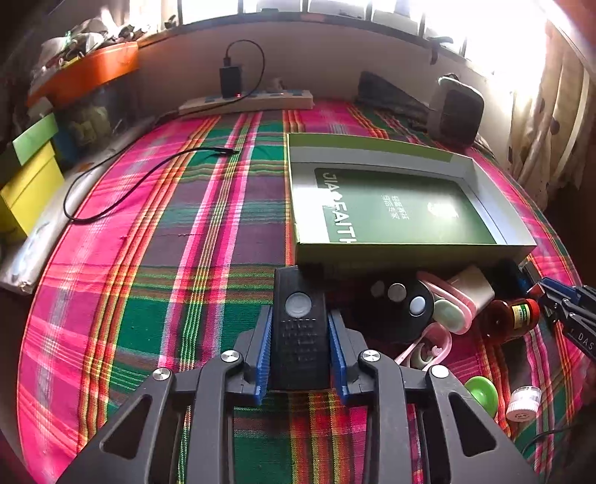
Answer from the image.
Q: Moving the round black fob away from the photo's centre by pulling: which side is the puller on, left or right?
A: right
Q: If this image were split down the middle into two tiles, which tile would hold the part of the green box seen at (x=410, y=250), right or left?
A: right
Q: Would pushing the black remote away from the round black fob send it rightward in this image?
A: no
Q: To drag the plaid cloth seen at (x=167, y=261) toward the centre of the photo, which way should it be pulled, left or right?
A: right
